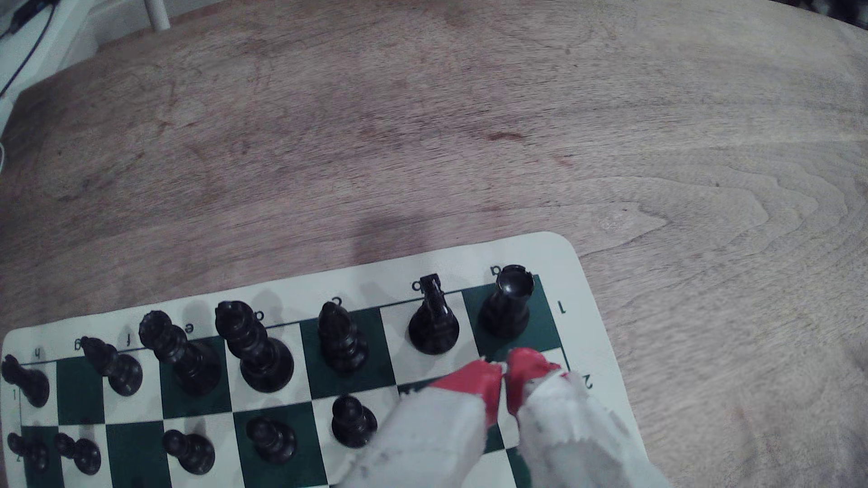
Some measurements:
[request] Figure out whether the knight or the black pawn is nearer the camera.
[reply] The black pawn
[request] Taking depth into account, what's the distance between the black rook at (509, 302) and the black bishop at (341, 336)? Measure in inches.
[reply] Approx. 3 in
